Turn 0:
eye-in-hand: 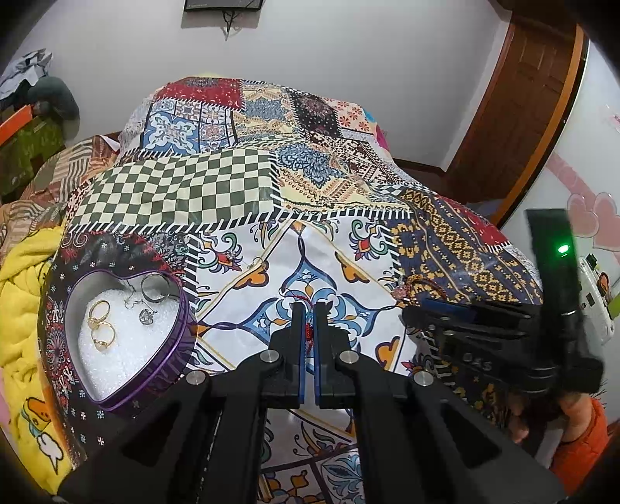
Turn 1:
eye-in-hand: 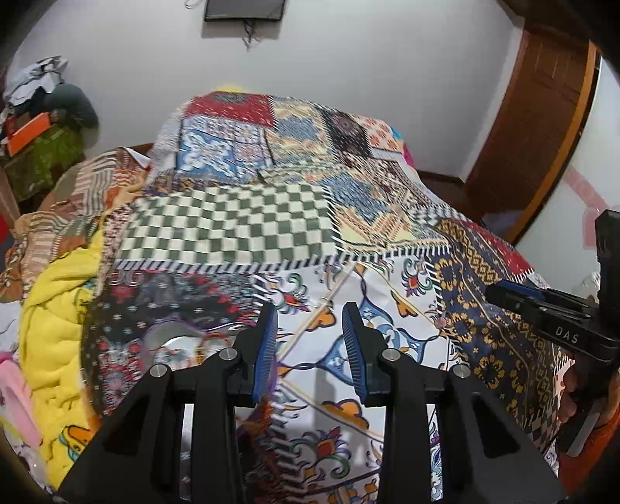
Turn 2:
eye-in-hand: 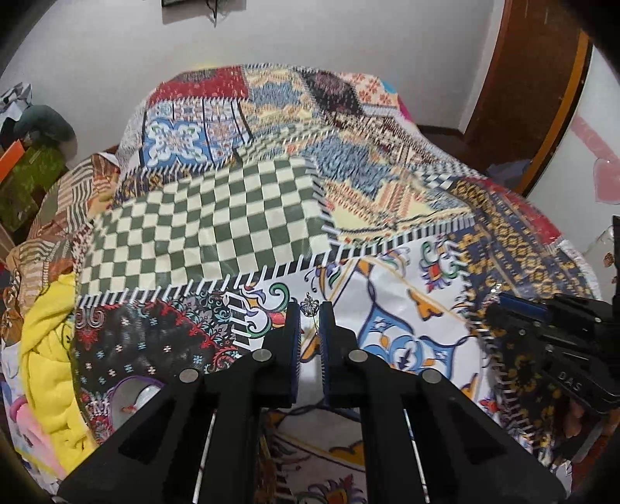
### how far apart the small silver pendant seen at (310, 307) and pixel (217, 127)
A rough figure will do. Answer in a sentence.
As the crow flies, the small silver pendant seen at (310, 307) to pixel (217, 127) is 42cm.

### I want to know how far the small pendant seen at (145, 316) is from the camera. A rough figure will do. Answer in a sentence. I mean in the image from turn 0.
Seen from the camera, the small pendant seen at (145, 316) lies at a depth of 12cm.

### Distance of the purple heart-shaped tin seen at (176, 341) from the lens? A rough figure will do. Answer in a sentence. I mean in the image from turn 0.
The distance between the lens and the purple heart-shaped tin seen at (176, 341) is 12cm.

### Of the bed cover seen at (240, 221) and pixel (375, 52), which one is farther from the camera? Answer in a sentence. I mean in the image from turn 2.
Of pixel (375, 52) and the bed cover seen at (240, 221), the more distant from the viewpoint is pixel (375, 52).

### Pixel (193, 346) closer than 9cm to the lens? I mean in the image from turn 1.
no

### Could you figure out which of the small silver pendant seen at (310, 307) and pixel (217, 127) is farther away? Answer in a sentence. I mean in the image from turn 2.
From the camera's viewpoint, the farther of the small silver pendant seen at (310, 307) and pixel (217, 127) is pixel (217, 127).

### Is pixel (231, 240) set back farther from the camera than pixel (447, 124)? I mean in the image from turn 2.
no

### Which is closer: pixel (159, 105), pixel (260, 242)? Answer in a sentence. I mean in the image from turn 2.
Pixel (159, 105) and pixel (260, 242) differ in depth, and the closer of them is pixel (260, 242).

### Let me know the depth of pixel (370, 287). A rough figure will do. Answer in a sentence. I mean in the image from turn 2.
The photo places pixel (370, 287) at a depth of 17cm.

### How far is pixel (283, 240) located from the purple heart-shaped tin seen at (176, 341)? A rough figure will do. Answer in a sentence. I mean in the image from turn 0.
The 3D distance between pixel (283, 240) and the purple heart-shaped tin seen at (176, 341) comes to 13cm.

